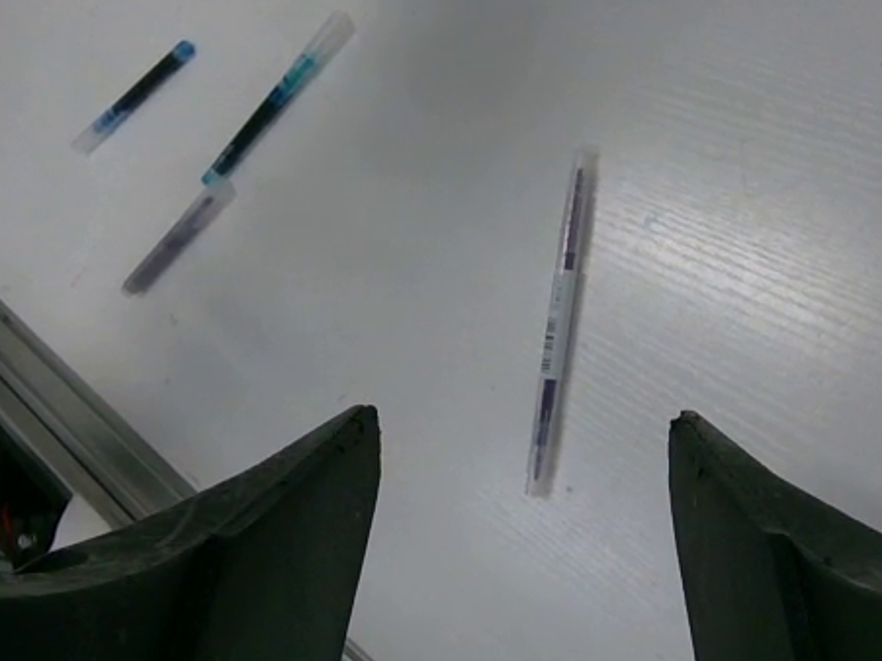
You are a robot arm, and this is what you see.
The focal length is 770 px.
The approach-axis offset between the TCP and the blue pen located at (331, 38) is 0.322 m.
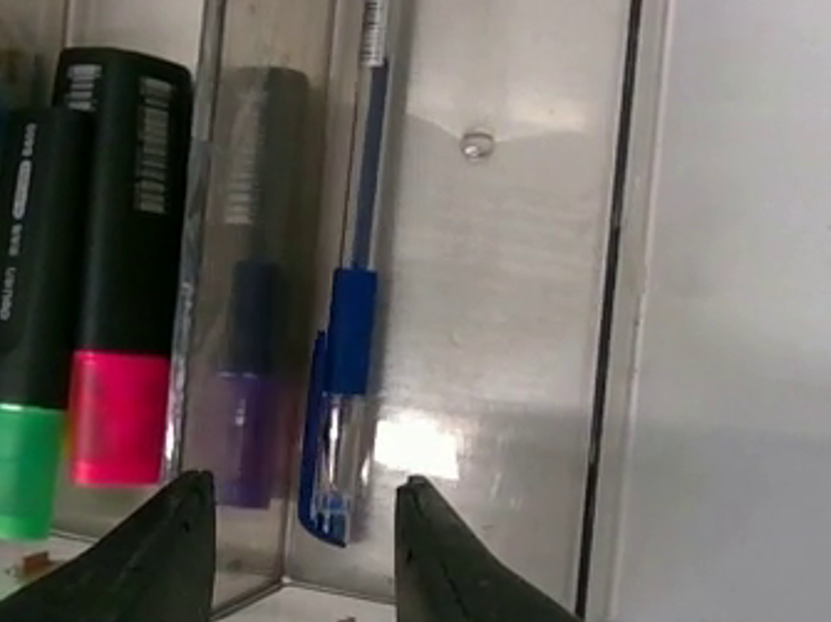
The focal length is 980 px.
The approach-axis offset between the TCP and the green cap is 0.054 m.
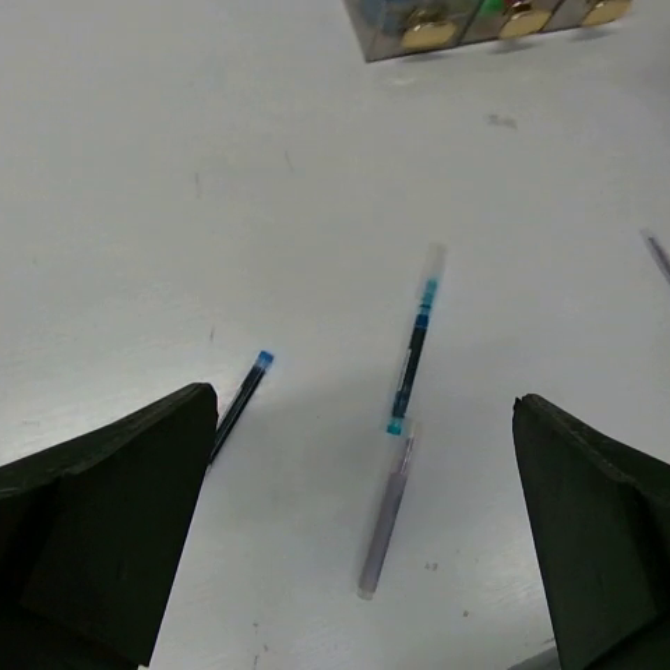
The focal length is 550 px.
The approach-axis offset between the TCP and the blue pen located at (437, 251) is 0.225 m.
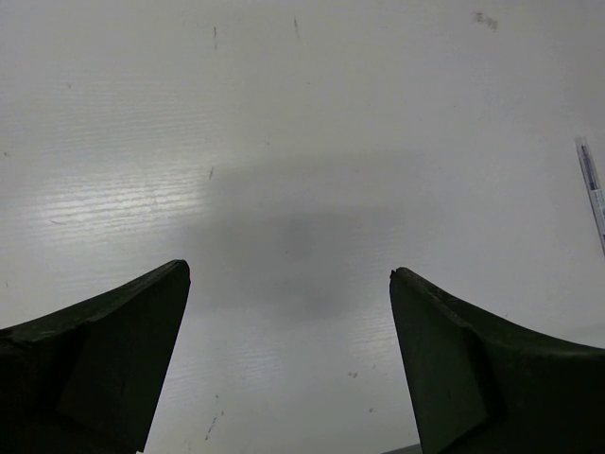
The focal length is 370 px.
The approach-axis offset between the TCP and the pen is 0.194 m.
